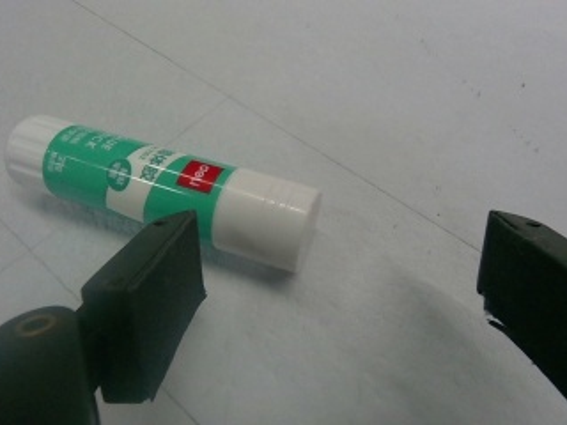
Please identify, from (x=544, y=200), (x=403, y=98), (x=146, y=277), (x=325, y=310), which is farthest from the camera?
(x=403, y=98)

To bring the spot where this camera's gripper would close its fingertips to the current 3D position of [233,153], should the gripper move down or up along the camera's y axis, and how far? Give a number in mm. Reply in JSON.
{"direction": "up", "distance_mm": 29}

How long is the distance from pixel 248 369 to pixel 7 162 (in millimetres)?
97

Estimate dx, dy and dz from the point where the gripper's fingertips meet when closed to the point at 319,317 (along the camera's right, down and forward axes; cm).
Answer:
(-0.4, 2.6, 0.5)

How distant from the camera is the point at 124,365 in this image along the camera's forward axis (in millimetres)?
65

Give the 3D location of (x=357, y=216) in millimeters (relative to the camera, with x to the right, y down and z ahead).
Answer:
(26, 2, 134)

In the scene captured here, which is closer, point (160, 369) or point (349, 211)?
point (160, 369)

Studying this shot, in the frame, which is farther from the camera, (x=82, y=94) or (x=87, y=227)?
(x=82, y=94)

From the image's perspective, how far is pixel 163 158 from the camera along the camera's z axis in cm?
11.6

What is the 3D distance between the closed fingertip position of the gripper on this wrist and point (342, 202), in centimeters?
2.8

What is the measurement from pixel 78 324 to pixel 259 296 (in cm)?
6.4

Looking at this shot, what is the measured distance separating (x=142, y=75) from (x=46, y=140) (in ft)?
0.212

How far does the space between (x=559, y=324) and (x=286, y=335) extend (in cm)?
7.0

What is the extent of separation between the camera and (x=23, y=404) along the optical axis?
0.157 ft

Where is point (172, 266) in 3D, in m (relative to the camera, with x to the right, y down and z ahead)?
(-0.022, 0.011, 0.078)

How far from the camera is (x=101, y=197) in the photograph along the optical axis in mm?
117

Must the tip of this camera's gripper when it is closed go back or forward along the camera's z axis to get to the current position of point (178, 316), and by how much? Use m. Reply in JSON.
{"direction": "back", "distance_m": 0.031}

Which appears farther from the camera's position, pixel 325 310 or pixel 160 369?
pixel 325 310

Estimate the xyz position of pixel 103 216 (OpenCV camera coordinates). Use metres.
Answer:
(-0.061, 0.002, 0.135)

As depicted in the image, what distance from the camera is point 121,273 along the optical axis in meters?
0.067

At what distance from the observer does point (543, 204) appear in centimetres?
13.7

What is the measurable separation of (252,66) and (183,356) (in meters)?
0.125

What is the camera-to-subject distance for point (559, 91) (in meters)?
0.167

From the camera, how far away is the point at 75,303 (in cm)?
11.9

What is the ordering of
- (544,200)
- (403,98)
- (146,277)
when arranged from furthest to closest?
(403,98), (544,200), (146,277)

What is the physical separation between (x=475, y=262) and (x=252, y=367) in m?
0.079

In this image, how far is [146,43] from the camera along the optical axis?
0.182 m
